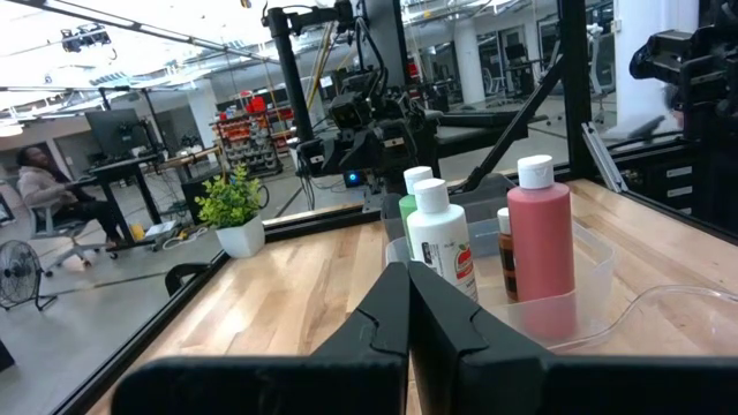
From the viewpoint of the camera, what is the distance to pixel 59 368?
2370 mm

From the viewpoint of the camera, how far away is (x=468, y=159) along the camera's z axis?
127.1 centimetres

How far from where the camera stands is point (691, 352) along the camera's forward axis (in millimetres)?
299

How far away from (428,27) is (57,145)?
4.55 metres

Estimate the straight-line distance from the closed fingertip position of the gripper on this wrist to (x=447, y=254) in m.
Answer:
0.21

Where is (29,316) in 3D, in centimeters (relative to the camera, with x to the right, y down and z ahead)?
(-310.3, 95.2, 334.3)

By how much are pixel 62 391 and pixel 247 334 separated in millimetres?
2462

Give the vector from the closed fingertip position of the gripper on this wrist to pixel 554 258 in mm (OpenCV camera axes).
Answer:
(144, 21, 207)

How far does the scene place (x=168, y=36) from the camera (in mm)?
4420

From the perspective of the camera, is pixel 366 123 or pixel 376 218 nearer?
pixel 366 123

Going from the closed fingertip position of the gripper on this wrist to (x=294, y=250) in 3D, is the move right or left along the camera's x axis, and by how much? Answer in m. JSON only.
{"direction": "left", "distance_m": 0.164}

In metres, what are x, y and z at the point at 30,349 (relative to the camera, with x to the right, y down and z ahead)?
(-2.504, 1.016, 2.708)

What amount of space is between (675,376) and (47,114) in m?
6.08

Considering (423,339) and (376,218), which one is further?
(376,218)

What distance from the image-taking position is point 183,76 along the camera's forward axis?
466.6cm

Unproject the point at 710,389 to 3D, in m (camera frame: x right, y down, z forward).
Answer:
(0.032, 0.017, 0.036)

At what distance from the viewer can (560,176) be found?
76.5 cm

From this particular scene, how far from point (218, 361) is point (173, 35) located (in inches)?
215.64

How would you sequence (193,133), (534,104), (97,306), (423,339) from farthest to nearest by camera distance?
(193,133), (97,306), (534,104), (423,339)

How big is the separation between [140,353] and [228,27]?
5.00 metres

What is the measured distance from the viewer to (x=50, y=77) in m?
4.41

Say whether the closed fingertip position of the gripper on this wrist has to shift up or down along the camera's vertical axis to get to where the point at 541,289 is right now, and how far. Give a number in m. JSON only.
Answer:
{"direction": "down", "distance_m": 0.051}

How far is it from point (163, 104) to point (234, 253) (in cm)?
481.7

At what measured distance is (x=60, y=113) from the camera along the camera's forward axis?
452.8 centimetres

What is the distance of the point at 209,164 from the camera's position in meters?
4.90

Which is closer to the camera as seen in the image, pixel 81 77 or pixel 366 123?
pixel 366 123

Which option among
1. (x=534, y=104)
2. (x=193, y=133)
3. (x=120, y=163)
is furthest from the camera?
(x=193, y=133)
